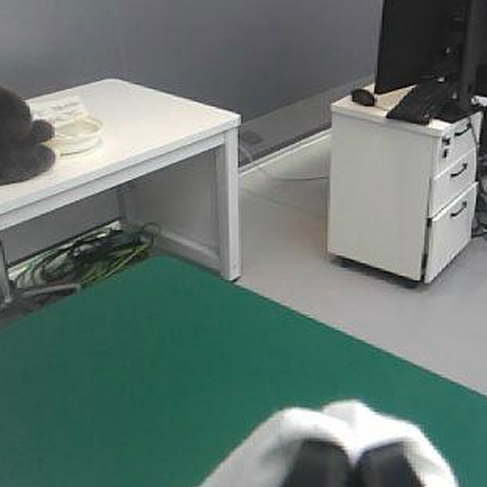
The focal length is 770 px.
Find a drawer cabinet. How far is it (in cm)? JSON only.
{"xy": [400, 179], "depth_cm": 250.3}
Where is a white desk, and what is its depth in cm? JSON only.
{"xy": [140, 118], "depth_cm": 233.3}
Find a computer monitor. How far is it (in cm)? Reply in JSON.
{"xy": [439, 16], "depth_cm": 252.0}
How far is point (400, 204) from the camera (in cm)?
255.0
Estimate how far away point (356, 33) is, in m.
4.093
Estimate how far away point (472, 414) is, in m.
0.933
